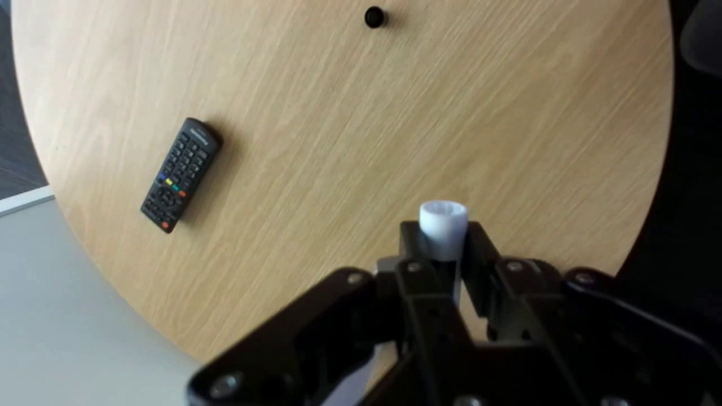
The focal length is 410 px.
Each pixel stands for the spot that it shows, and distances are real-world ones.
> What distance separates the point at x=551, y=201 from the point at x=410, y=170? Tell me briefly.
~0.141 meters
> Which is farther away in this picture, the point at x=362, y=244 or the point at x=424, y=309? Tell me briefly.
That's the point at x=362, y=244.
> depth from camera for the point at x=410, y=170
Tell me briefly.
Somewhere near 0.434 meters.
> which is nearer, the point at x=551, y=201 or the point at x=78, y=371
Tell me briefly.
It's the point at x=551, y=201.
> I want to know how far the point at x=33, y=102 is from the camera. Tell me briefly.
About 0.572 meters.
